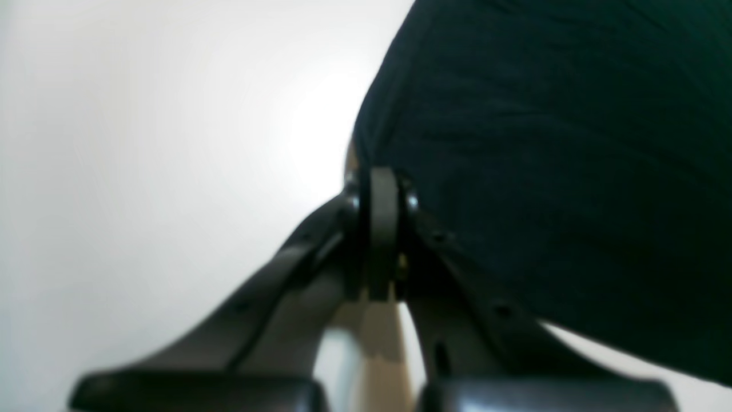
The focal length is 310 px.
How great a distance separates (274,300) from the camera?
0.06 meters

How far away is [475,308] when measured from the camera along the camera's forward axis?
0.06 metres

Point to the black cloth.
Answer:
(543, 142)

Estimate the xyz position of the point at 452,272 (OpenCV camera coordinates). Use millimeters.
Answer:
(19, 15, 73)

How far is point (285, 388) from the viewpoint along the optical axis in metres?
0.04

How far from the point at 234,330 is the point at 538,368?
5.2 cm

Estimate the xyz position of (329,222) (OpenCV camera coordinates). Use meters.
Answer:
(-0.012, 0.004, 0.090)

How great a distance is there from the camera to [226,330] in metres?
0.06

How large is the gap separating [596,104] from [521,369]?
0.680ft

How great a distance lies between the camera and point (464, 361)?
0.07 m

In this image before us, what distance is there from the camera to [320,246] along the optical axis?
0.08 m

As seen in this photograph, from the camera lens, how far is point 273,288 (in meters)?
0.07

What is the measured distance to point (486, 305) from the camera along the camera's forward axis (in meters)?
0.06
